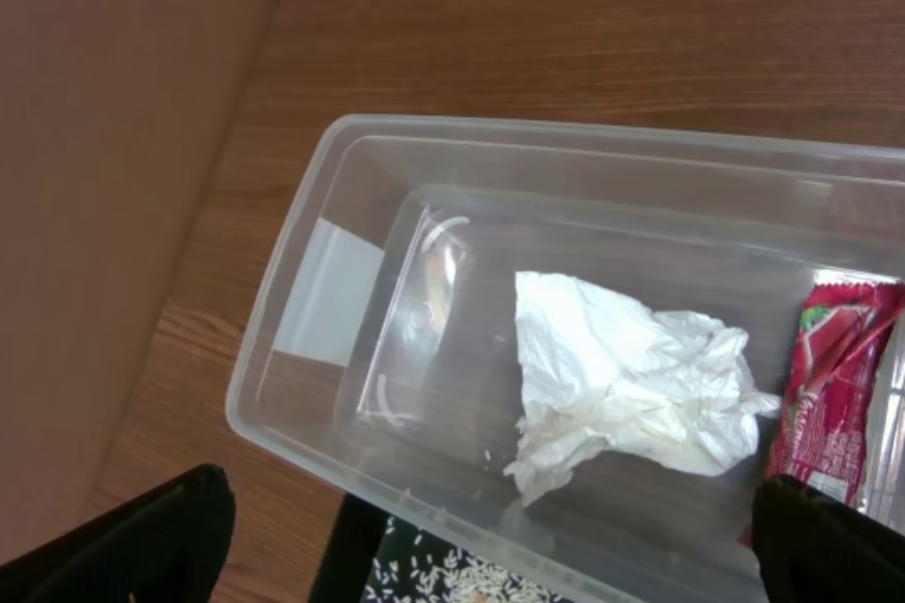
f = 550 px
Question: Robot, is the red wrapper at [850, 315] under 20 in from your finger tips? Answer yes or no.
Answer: Yes

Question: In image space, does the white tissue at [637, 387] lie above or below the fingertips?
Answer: Above

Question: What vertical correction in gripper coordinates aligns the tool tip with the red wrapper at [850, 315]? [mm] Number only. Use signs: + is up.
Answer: -45

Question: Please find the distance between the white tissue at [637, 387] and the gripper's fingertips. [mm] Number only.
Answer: 190

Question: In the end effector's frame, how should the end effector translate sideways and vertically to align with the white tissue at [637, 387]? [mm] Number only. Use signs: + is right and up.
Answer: 71, -85

